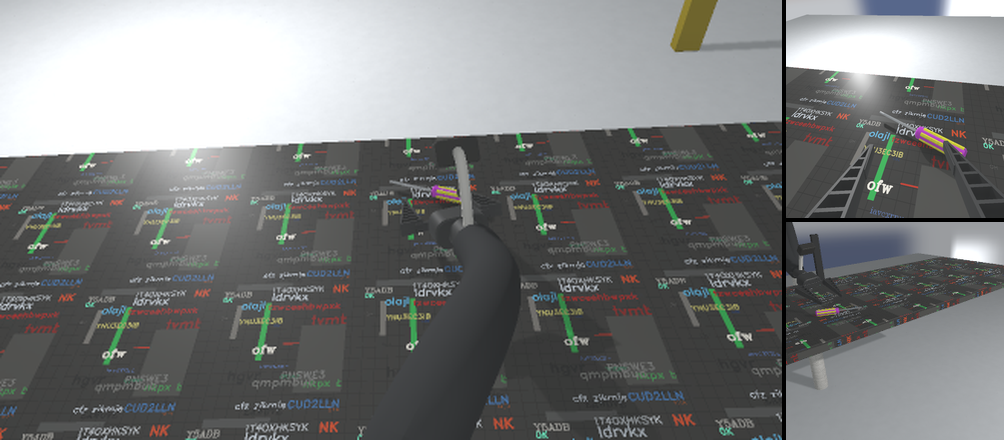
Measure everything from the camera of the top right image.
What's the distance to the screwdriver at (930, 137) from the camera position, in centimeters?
about 20.4 centimeters

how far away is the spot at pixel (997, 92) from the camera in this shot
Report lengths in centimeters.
about 28.5 centimeters

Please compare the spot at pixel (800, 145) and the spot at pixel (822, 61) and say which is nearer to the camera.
the spot at pixel (800, 145)

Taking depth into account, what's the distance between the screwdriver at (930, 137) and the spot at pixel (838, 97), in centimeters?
about 22.7 centimeters

